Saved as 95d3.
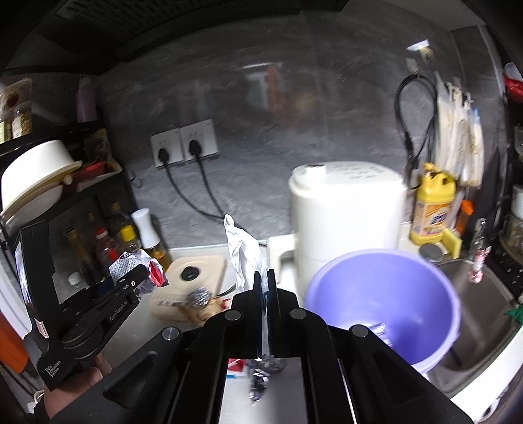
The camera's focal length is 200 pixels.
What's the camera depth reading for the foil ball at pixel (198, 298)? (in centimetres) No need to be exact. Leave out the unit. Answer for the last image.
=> 37
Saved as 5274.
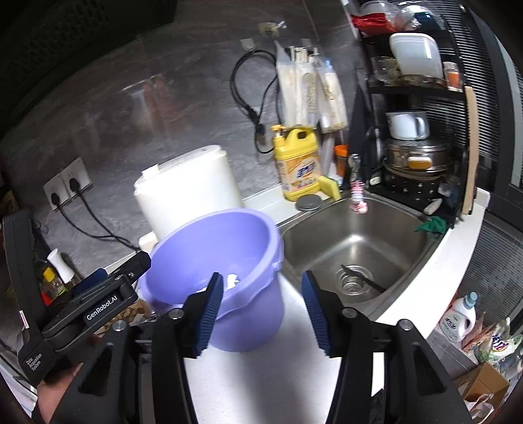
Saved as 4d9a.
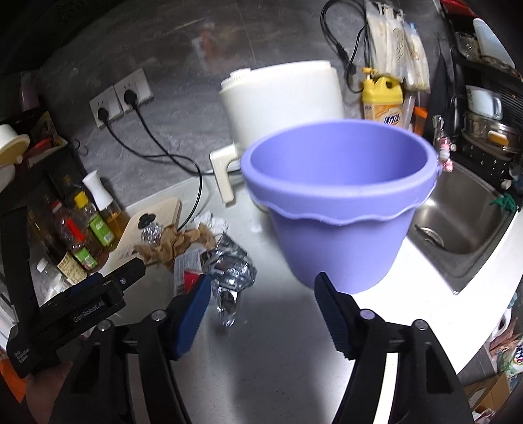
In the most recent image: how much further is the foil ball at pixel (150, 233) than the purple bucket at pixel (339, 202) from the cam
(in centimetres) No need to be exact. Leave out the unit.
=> 22
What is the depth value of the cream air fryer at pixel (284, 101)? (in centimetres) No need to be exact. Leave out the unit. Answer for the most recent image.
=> 24
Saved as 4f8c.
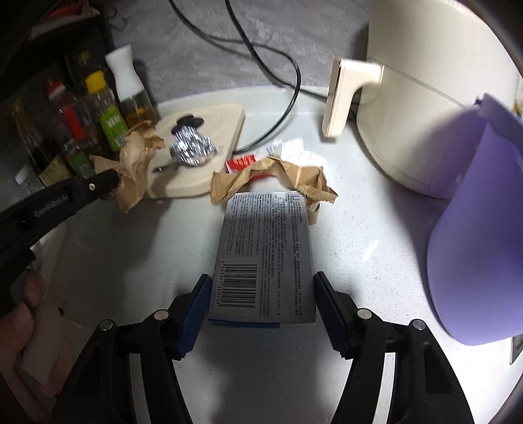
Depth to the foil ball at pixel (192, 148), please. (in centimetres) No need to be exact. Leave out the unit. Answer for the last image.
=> 18
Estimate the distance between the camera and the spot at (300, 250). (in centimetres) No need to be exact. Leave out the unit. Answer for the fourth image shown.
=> 13
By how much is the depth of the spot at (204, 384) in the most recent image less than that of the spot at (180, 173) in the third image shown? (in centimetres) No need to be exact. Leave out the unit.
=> 39
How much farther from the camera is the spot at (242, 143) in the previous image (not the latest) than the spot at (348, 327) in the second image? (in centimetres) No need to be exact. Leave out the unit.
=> 24
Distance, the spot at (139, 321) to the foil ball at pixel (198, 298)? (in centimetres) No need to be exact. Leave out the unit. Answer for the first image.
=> 19
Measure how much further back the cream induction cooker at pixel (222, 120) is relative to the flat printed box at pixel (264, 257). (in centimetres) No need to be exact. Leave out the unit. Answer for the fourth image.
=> 15
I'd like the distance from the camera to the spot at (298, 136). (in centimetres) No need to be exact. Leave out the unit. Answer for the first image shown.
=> 43
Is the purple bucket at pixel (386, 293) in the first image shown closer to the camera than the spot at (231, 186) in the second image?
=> Yes.
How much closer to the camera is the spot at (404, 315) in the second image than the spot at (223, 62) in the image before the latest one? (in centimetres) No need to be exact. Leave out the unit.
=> 12
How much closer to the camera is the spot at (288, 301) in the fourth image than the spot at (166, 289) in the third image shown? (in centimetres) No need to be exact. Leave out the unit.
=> 20
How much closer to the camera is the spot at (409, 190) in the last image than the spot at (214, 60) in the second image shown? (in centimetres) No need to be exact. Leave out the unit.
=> 21
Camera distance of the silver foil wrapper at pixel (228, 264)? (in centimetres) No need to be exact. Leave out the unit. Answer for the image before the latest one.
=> 25
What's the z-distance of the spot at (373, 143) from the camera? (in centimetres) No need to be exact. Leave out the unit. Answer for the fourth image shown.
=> 22
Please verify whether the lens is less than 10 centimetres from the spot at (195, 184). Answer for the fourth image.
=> No.
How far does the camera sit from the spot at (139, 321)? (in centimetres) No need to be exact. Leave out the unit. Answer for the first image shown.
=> 38
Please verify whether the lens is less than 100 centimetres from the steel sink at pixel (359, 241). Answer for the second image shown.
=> Yes.
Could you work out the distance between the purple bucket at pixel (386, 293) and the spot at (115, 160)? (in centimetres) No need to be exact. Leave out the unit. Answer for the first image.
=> 70
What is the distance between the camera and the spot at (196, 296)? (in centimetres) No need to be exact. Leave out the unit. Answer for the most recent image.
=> 9
